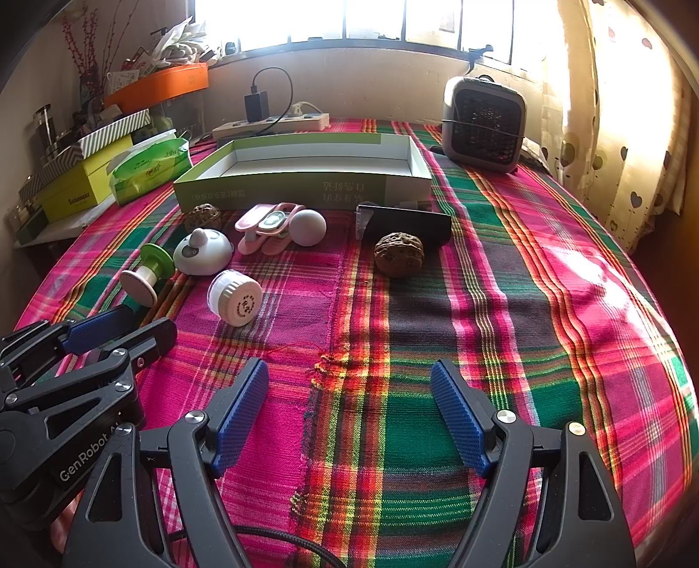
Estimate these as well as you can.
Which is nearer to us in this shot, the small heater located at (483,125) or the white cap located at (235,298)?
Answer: The white cap.
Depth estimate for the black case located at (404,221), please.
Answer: 17.2cm.
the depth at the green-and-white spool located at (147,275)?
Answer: 14.0cm.
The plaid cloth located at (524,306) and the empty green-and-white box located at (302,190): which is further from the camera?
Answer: The empty green-and-white box.
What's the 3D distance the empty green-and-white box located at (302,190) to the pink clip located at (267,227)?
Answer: 6.2cm.
